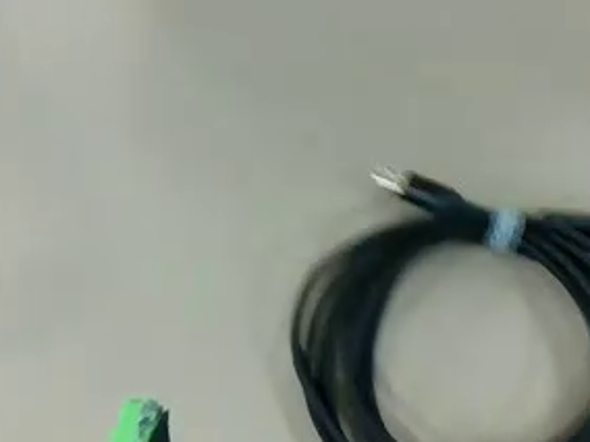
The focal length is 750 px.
depth of pixel (239,374) (centimeters) = 31
estimated depth of pixel (73,320) (centimeters) = 32
measured depth of pixel (3,28) (centimeters) = 34
pixel (570,428) camera distance (centimeters) = 29
pixel (144,177) range from camera (centimeters) = 33
estimated depth of pixel (503,391) (centimeters) = 30
pixel (163,21) depth estimate (centimeters) = 34
line length pixel (73,320) to pixel (3,28) (centimeters) = 15
